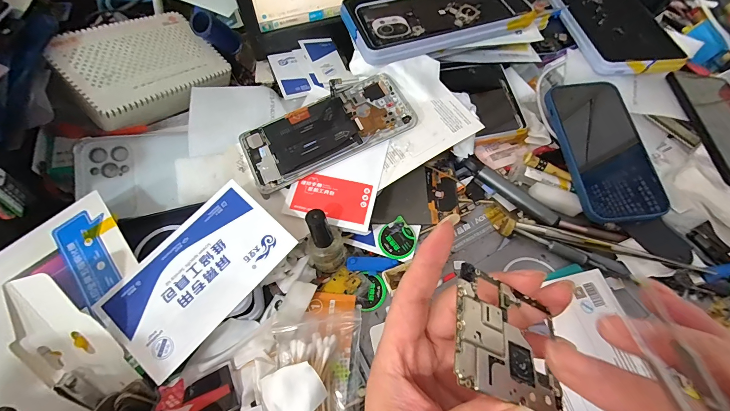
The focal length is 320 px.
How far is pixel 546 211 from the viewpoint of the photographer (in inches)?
13.23

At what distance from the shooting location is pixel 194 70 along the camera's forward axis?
13.48 inches

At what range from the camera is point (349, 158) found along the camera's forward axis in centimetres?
30.9

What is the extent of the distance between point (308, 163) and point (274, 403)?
202 mm

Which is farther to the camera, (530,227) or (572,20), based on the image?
(572,20)

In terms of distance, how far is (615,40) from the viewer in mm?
411

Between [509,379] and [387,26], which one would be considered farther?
[387,26]

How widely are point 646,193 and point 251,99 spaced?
1.370ft

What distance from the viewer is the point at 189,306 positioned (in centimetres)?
24.6

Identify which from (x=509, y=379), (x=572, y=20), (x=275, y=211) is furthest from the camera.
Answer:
(x=572, y=20)

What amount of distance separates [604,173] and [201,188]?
409mm

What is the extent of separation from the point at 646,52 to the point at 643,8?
81mm

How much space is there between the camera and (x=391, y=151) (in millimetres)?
311

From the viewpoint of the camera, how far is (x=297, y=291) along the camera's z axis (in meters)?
0.281

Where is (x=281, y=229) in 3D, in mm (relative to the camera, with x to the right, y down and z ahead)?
(-70, 20, 263)

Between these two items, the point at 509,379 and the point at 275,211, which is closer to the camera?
the point at 509,379

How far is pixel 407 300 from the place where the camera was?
0.180 m

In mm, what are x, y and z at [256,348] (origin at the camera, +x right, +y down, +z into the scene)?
(-92, 121, 269)

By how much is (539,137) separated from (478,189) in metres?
0.099

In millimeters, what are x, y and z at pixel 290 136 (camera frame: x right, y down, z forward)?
(-74, -68, 314)

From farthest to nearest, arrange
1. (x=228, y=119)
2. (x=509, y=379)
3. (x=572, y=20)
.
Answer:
(x=572, y=20)
(x=228, y=119)
(x=509, y=379)

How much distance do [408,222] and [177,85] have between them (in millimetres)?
280

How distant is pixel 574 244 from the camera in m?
0.325
